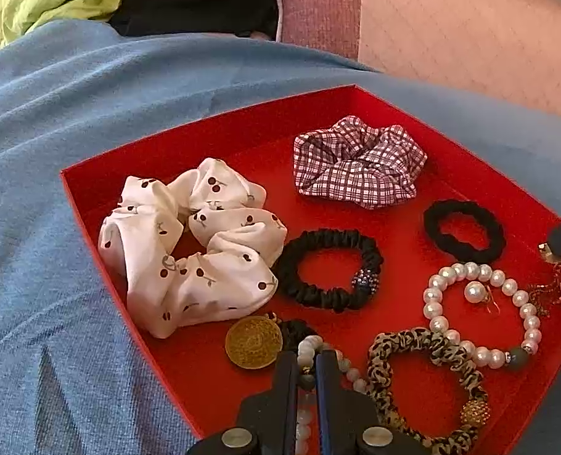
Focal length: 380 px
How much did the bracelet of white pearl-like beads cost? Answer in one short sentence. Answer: The photo can't tell me what the bracelet cost.
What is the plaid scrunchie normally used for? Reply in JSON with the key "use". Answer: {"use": "tying back hair"}
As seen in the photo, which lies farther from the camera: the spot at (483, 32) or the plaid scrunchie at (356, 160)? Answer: spot at (483, 32)
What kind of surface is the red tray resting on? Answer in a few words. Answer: Blue fabric
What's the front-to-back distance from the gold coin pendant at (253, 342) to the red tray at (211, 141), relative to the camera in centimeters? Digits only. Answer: 9.2
